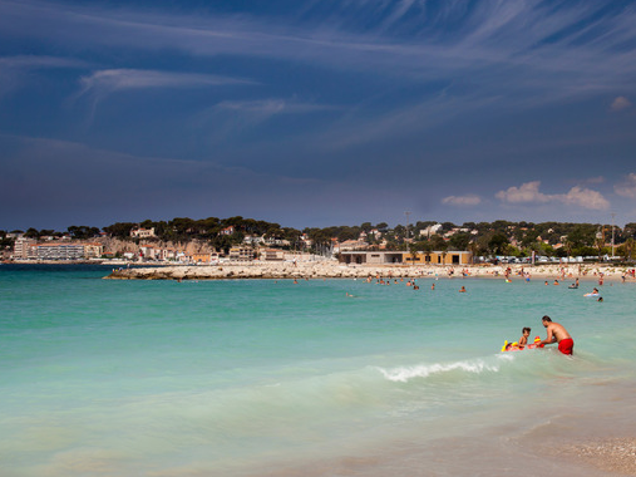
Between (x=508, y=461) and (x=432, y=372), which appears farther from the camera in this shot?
(x=432, y=372)

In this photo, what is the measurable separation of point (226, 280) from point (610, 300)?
52608 millimetres

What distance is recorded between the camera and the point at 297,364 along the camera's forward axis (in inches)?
542

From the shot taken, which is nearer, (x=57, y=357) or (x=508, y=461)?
(x=508, y=461)

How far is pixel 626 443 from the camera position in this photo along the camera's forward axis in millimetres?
6763

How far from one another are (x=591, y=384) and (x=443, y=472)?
5.97 metres

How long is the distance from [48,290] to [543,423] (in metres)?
52.8

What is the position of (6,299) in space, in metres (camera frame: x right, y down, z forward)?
(-21.66, 4.26, 42.25)

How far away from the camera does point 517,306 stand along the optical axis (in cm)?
3153

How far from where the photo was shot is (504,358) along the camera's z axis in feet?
41.7

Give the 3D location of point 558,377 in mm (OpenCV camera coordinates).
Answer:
(5007, 2889, 11491)

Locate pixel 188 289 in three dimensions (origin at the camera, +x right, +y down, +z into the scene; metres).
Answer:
(-12.42, 4.94, 56.91)

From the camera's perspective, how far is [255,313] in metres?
30.3

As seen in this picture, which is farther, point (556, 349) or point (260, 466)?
point (556, 349)

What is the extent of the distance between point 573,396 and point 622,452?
3.46 metres

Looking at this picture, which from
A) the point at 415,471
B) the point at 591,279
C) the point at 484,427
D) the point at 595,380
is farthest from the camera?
the point at 591,279

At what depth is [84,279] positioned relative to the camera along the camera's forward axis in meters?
80.5

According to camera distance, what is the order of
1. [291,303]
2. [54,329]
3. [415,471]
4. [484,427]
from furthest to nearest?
1. [291,303]
2. [54,329]
3. [484,427]
4. [415,471]

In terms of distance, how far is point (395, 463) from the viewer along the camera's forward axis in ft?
21.6

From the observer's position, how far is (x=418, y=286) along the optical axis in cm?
5809

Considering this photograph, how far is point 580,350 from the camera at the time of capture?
46.9ft

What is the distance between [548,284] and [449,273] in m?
20.8

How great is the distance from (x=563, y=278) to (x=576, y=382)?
199 ft
